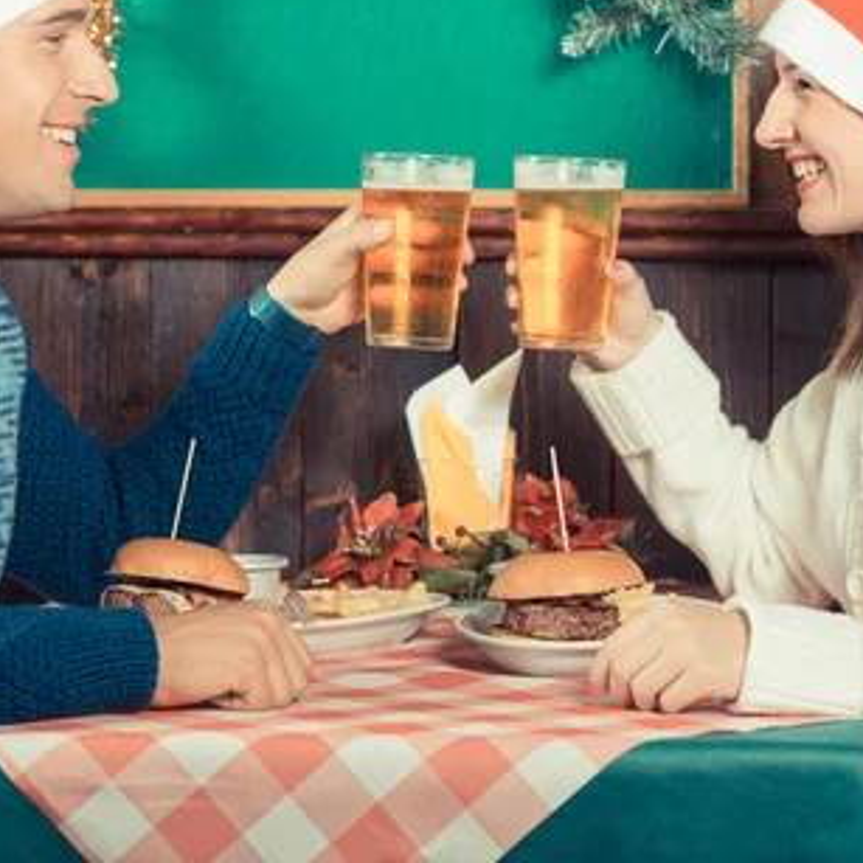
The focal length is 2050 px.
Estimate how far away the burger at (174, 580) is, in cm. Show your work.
Opposite edges: (107, 575), (248, 575)
True span: about 13.6 cm
Span in pixels = 248 - 107 = 141 px
Depth = focal length * true span / span in pixels = 2050 * 13.6 / 141 = 197.7 cm
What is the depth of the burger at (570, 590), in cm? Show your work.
Opposite edges: (488, 593), (652, 593)
True span: about 15.7 cm
Span in pixels = 652 - 488 = 164 px
Depth = focal length * true span / span in pixels = 2050 * 15.7 / 164 = 196.2 cm
